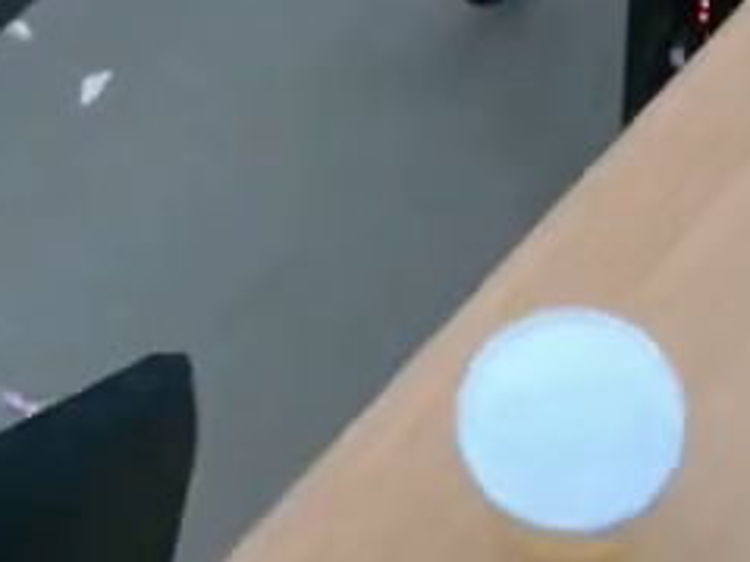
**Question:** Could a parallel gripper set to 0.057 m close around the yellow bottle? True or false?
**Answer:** true

